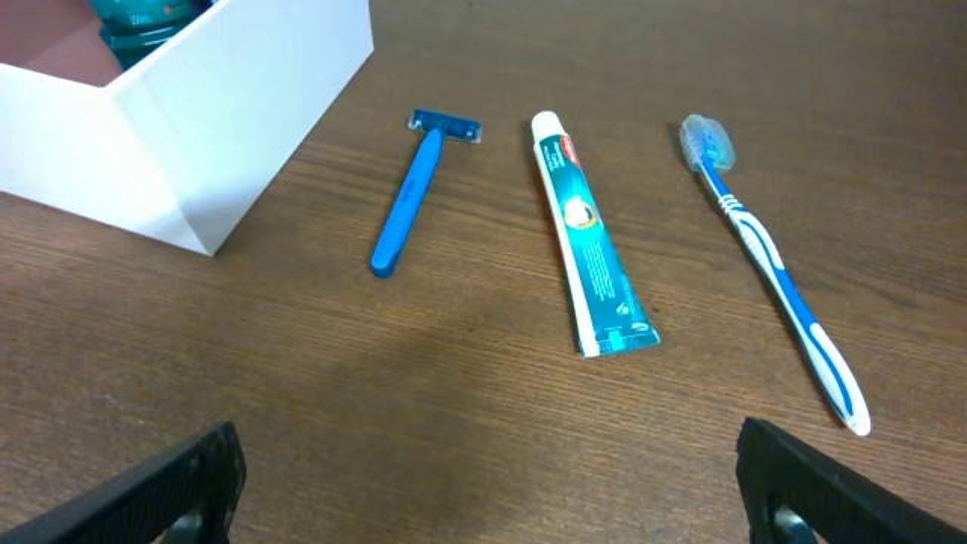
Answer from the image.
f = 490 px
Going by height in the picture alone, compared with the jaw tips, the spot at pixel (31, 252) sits higher.
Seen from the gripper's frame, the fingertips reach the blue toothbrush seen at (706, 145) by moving 13.1 cm to the right, 1.9 cm up and 21.8 cm forward.
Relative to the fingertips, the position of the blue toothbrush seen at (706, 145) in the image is higher.
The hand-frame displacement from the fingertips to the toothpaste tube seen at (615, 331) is 5.9 cm to the right, 4.3 cm down and 11.4 cm forward.
